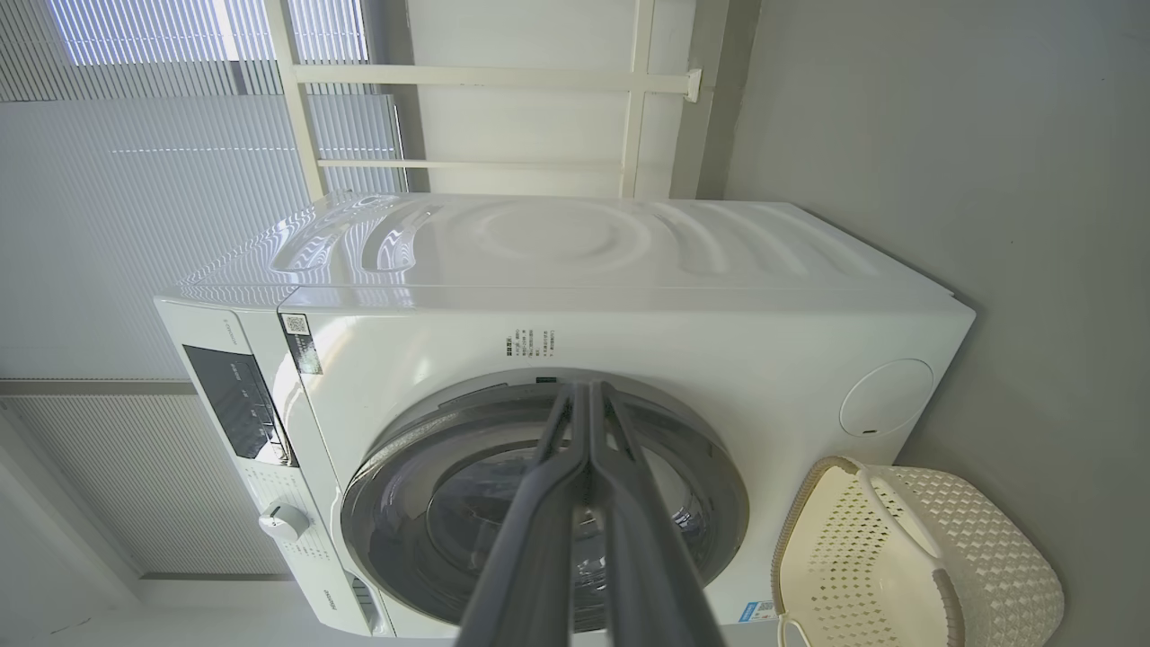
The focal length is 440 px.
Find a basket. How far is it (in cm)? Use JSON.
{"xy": [884, 551], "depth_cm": 54.4}
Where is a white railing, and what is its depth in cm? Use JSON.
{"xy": [632, 82], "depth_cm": 98.4}
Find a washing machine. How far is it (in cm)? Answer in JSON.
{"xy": [384, 333], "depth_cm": 38.2}
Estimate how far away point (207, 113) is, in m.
1.005
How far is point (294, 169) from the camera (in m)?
1.074
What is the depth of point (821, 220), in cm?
68.9
